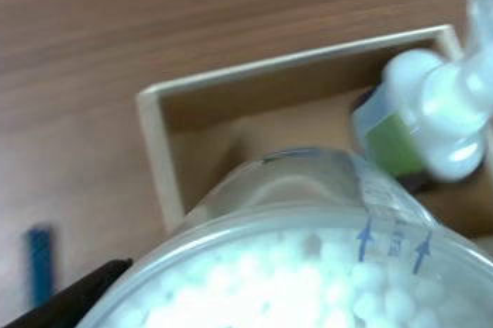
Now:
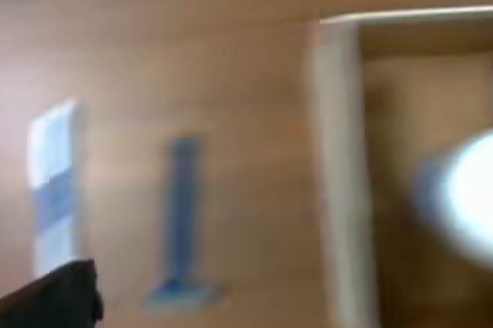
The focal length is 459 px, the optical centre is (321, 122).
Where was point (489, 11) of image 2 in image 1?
[301, 59]
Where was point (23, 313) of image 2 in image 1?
on the gripper
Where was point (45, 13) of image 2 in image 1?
out of view
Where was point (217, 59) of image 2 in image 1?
[61, 146]
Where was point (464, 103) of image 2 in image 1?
[323, 148]
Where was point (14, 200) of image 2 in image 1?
out of view
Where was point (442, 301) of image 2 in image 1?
out of view
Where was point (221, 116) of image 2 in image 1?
[71, 204]
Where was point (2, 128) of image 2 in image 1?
out of view
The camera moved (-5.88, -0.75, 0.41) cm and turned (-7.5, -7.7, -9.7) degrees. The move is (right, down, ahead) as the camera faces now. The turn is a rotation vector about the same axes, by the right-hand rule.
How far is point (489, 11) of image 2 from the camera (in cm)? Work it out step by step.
Match in image 1: (301, 59)
Lens distortion: small
With the camera's turn undone = (301, 59) rotated by (7.5, 7.7, 9.7) degrees = (379, -1)
Disparity in x = 379 - 489 = -110 px
Pixels from centre = 379 - 321 = 58 px
Depth = (focal length * move right - pixels from centre * move ahead) / disparity = (459 * (-5.88) - 58 * 0.41) / (-110) = (-2698.92 - 23.78) / (-110) = -2722.7 / (-110) = 24.8 cm
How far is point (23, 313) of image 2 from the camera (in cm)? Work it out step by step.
Match in image 1: it moves with the camera, so can't triangulate
Estimated depth: about 7.2 cm
